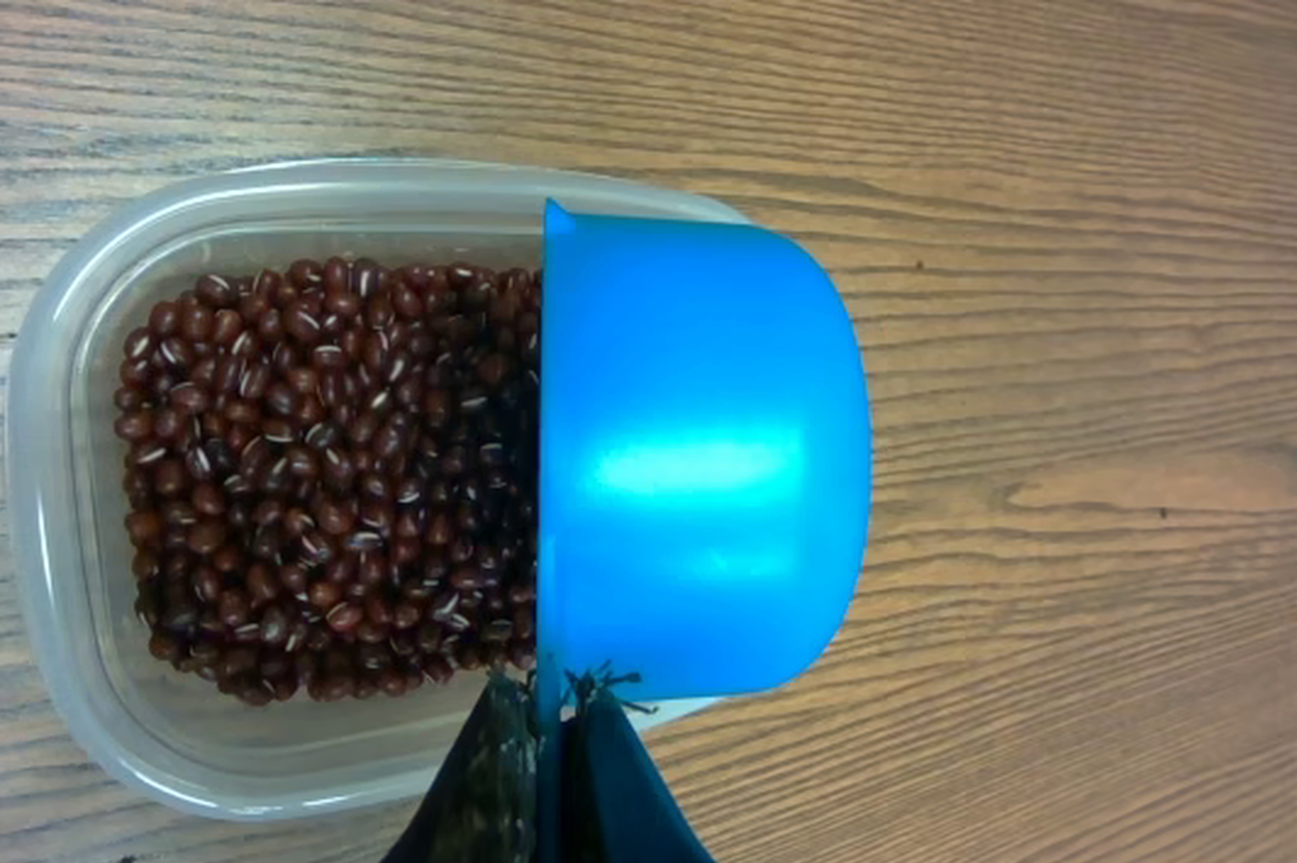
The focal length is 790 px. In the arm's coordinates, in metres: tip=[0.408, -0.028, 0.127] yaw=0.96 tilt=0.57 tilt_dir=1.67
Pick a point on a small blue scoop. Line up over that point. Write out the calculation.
Small blue scoop: pixel (708, 435)
Spot straight below the gripper: (403, 578)
Offset right in the image ≈ 0.024 m
Offset up in the image ≈ 0.034 m
Image right, in the arm's axes = (cos(yaw), sin(yaw)) = (cos(0.96), sin(0.96)) = (0.574, 0.819)
Image up, in the arm's axes = (-sin(yaw), cos(yaw)) = (-0.819, 0.574)
Move = offset right × image right + offset up × image up = 0.024 × (0.574, 0.819) + 0.034 × (-0.819, 0.574) = (-0.014, 0.039) m
Target = tip + move = (0.408, -0.028) + (-0.014, 0.039) = (0.394, 0.011) m
Distance to move = √((-0.014)² + 0.039²) = 0.041 m
Already lined up (within 0.02 m)? 0.041 ≥ 0.02, so no
